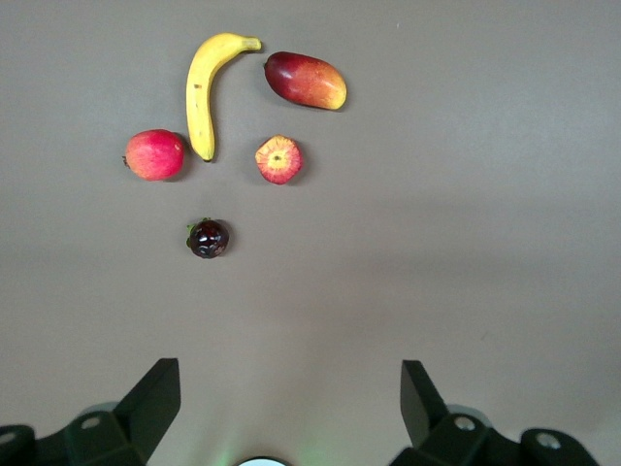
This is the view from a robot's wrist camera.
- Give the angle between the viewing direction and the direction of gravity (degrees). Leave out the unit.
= 12
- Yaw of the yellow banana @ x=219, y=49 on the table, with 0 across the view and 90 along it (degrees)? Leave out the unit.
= 64
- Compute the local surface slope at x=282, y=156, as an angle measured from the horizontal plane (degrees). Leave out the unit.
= 6
